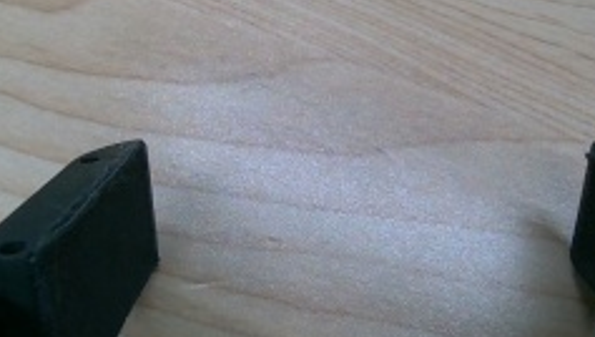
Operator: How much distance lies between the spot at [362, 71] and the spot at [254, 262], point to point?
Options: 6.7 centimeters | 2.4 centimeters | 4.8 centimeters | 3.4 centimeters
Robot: 4.8 centimeters
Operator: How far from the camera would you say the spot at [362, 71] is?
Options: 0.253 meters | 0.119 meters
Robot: 0.119 meters
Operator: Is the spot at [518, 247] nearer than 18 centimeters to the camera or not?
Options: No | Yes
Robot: Yes
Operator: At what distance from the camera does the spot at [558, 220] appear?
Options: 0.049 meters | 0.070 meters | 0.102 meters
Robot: 0.102 meters
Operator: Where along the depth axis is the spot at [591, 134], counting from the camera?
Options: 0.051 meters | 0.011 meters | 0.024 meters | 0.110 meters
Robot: 0.110 meters
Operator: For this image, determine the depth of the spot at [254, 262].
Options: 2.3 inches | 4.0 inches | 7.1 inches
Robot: 4.0 inches
